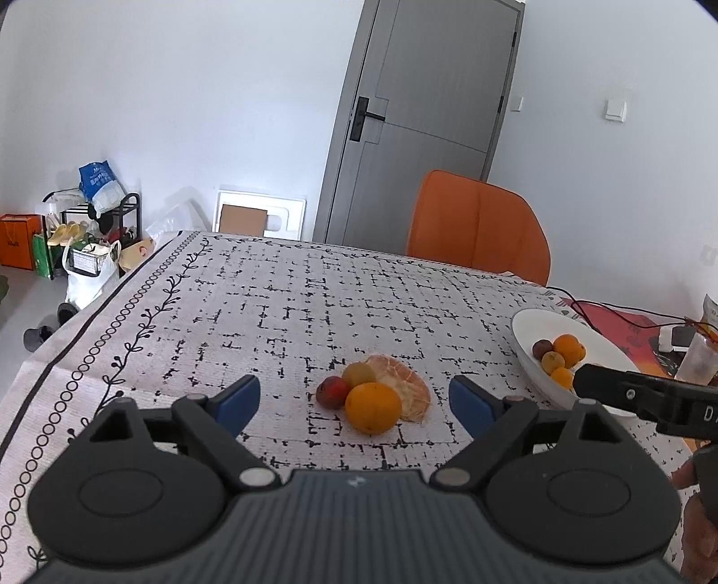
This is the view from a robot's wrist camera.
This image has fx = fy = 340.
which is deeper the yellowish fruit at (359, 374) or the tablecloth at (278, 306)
the tablecloth
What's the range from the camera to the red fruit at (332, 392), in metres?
0.23 m
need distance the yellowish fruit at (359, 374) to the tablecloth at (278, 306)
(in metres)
0.13 m
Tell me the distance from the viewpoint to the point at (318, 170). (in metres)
1.59 m
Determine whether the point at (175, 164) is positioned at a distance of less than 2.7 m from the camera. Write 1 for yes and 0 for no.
1
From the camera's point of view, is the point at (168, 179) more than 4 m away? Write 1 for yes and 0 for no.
0
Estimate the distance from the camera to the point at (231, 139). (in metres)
1.45 m
